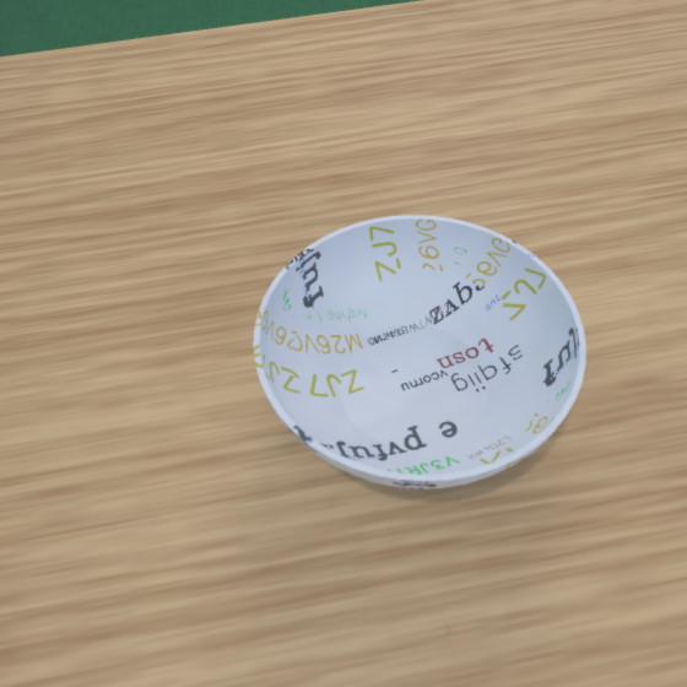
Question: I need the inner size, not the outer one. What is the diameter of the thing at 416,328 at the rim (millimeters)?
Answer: Around 120 mm.

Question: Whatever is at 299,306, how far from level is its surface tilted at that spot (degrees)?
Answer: Around 57 degrees.

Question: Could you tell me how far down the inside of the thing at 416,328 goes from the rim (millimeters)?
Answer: Around 38 mm.

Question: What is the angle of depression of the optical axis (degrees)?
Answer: Around 54 degrees.

